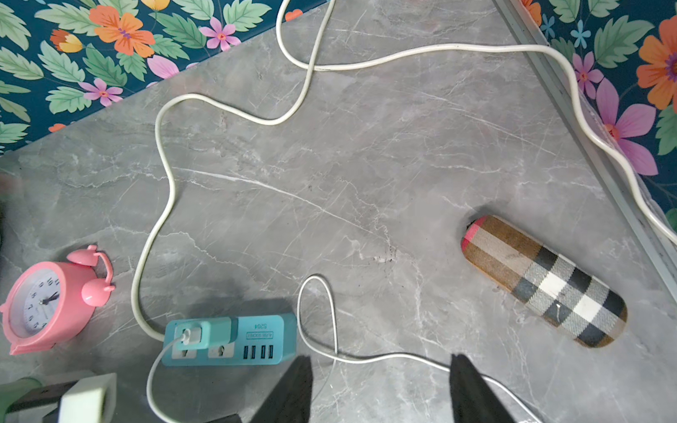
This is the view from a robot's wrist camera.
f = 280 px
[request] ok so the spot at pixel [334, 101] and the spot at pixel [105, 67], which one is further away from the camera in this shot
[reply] The spot at pixel [105, 67]
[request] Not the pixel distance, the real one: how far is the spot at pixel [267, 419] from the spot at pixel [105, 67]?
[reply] About 642 mm
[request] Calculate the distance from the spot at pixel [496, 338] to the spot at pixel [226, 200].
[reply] About 395 mm
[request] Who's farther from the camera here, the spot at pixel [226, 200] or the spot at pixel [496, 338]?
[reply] The spot at pixel [226, 200]
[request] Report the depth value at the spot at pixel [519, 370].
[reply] About 270 mm
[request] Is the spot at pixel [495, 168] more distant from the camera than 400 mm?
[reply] Nope
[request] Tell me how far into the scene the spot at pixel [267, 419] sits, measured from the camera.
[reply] About 69 mm
